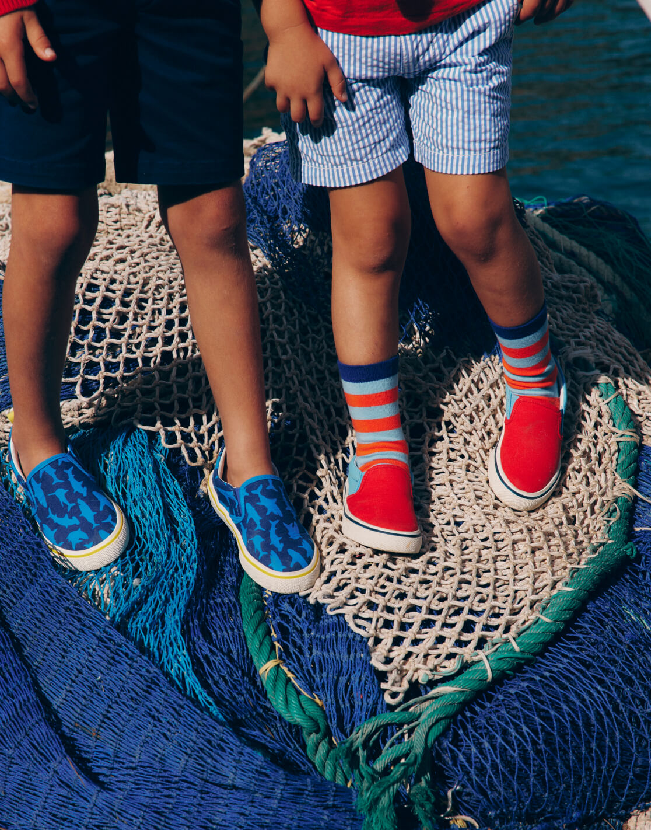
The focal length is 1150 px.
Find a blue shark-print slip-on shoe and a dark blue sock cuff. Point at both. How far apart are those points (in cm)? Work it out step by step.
Blue shark-print slip-on shoe: at (266, 530), depth ~ 125.0 cm
Dark blue sock cuff: at (522, 328), depth ~ 132.6 cm
Difference across the image ~ 36.9 cm
Depth difference = 132.6 - 125.0 = 7.6 cm
Straight-line distance = sqrt(difference across the image**2 + depth difference**2) = sqrt(36.9**2 + 7.6**2) = 37.7 cm
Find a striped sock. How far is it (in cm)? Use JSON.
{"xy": [375, 412], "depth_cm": 131.8}
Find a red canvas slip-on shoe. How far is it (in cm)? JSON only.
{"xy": [528, 450], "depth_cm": 132.9}
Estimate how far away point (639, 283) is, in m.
1.729
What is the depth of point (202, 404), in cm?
141.9
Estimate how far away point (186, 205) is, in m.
1.202
